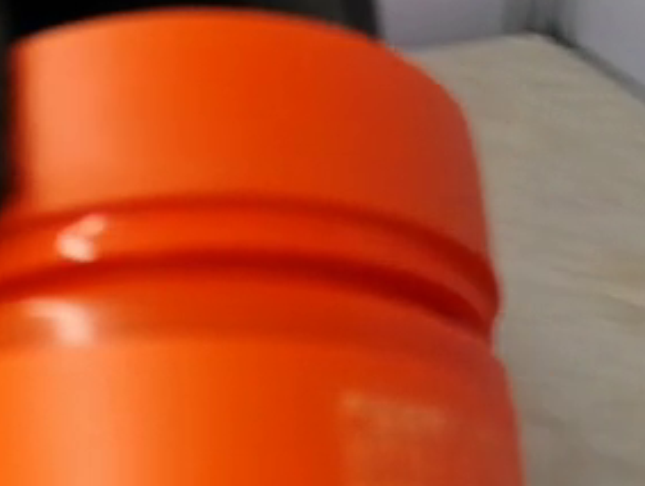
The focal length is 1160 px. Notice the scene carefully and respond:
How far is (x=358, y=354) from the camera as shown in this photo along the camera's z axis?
72 mm

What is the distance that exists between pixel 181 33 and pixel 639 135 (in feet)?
2.511

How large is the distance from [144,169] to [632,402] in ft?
1.713

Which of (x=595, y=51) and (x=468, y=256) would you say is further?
(x=595, y=51)

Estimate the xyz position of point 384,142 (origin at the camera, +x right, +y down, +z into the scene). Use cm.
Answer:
(0.4, -0.7, 8.1)

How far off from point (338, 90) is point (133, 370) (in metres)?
0.025

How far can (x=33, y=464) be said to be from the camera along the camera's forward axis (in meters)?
0.067

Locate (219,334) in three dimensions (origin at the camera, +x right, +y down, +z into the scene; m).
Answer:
(-0.006, 0.005, 0.069)

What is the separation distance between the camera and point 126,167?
0.073 metres

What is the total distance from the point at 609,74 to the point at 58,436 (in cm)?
91.7

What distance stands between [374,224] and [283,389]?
0.015m

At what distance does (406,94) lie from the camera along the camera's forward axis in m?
0.085

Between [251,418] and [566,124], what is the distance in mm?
769

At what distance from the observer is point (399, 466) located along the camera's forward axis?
70 mm

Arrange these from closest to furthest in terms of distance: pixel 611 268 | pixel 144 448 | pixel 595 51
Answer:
pixel 144 448 < pixel 611 268 < pixel 595 51

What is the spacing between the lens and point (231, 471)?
2.59 inches

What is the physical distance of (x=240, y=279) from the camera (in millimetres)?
72

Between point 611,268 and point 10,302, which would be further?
point 611,268

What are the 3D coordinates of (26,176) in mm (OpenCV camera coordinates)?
(-19, -4, 74)

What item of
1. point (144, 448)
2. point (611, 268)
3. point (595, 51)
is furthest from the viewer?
point (595, 51)

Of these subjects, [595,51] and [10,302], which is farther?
[595,51]

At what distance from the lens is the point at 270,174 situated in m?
0.074

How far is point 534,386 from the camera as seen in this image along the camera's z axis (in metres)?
0.567
